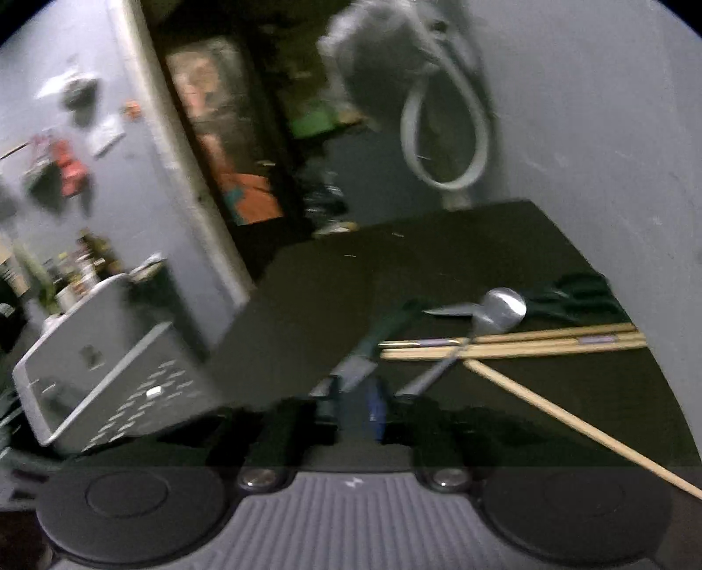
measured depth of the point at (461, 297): 34.3 centimetres
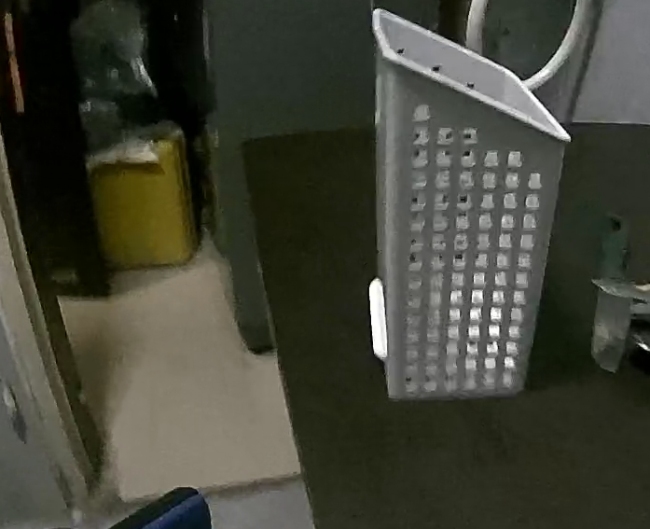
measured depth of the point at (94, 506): 121.5 centimetres
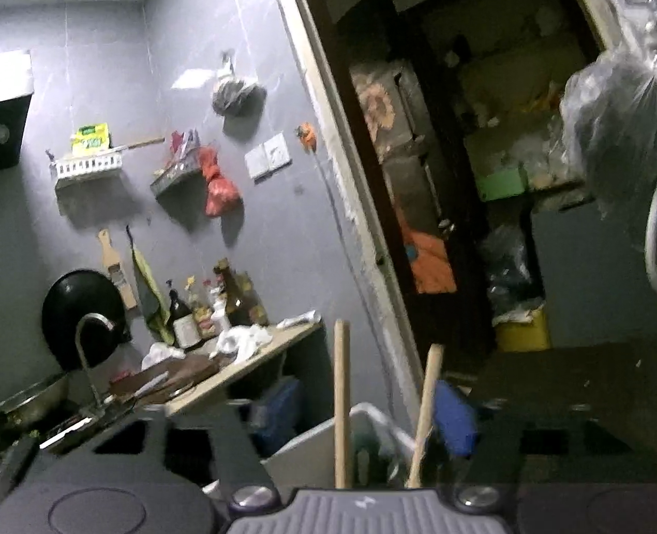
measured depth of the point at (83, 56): 111.5 centimetres
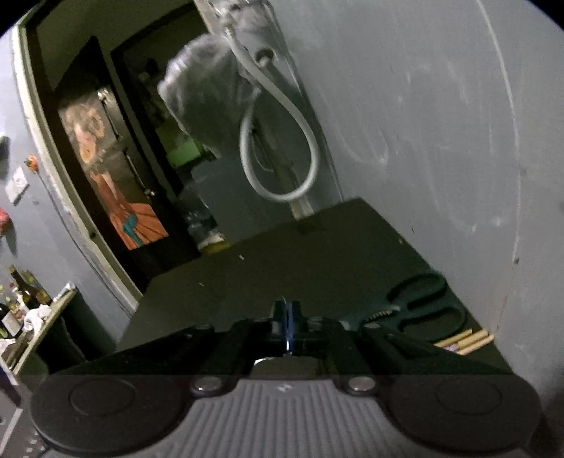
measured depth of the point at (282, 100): 49.1 centimetres
